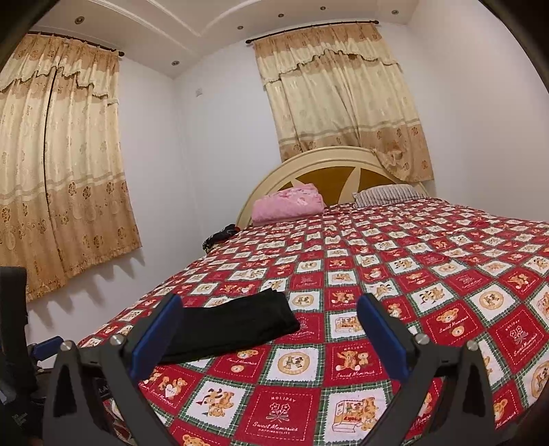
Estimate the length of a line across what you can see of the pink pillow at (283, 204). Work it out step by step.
Real size ≈ 55.5 cm
Edges: (252, 212), (321, 196)
Size in the image = √((321 − 252)² + (212 − 196)²) = 71 px
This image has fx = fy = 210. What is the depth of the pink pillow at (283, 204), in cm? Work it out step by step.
Depth = focal length × real size / size in the image = 210 × 55.5 / 71 = 164.2 cm
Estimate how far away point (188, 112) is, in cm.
203.3
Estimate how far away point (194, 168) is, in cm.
215.3
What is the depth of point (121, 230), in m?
1.23
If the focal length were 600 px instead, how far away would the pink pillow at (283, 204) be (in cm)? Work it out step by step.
Depth = focal length × real size / size in the image = 600 × 55.5 / 71 = 469.0 cm
